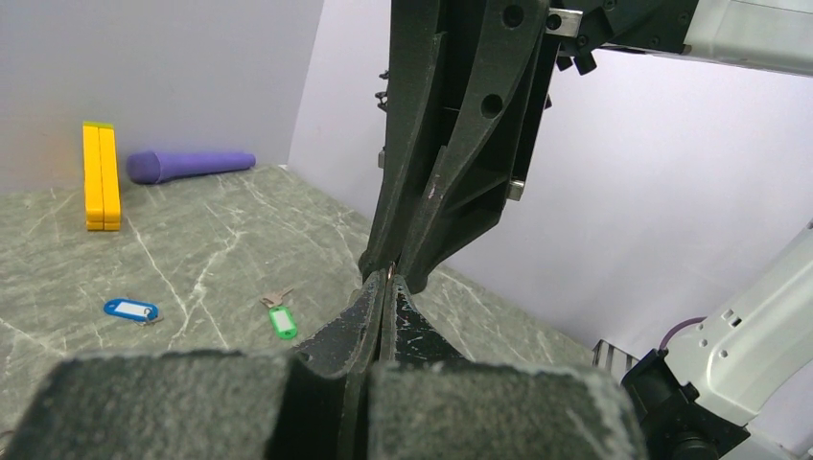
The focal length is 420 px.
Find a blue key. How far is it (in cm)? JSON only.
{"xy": [131, 310], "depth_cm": 40.9}
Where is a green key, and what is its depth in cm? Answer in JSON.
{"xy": [281, 321], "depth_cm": 46.5}
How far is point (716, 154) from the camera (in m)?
0.55
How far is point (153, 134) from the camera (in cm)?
63.3
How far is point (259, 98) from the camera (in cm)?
76.6
